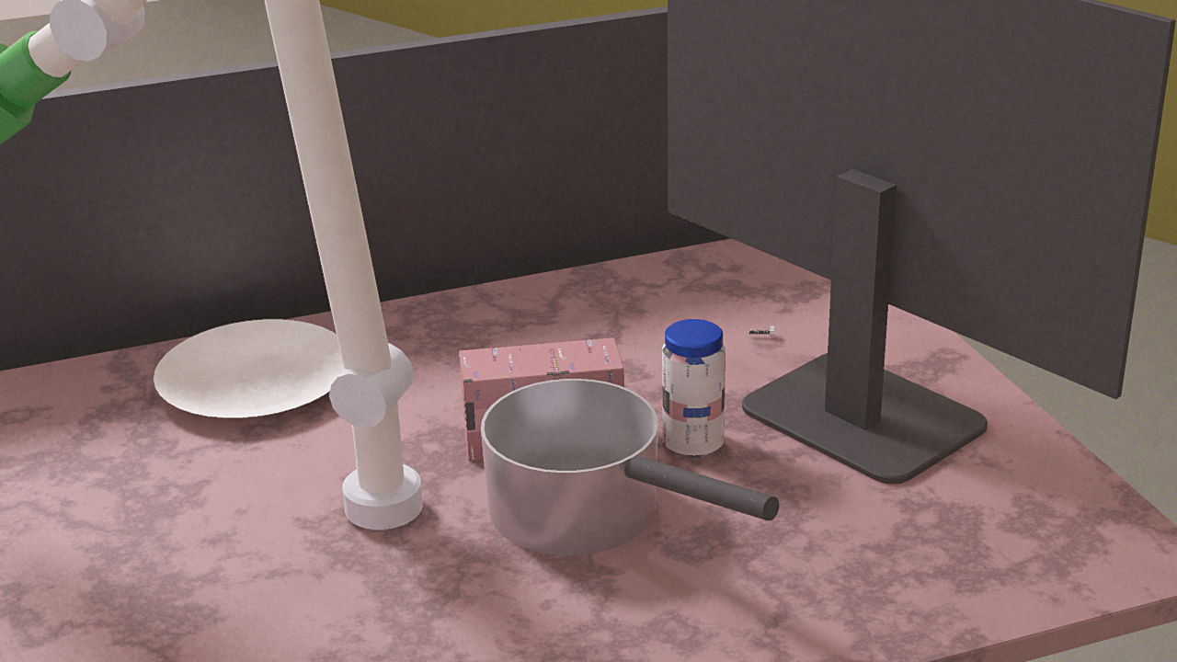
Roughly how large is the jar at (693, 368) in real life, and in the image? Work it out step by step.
Real size ≈ 14.1 cm
Edge pixels: (693, 319), (693, 456)
Apparent size = 456 - 319 = 137 px
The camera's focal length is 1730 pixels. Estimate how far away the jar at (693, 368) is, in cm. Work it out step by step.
Depth = focal length × real size / apparent size = 1730 × 14.1 / 137 = 178.1 cm
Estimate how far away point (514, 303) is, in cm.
207.7
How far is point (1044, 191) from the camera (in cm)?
154.9
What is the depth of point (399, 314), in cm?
205.9
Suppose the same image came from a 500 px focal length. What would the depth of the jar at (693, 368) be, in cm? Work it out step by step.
Depth = focal length × real size / apparent size = 500 × 14.1 / 137 = 51.5 cm
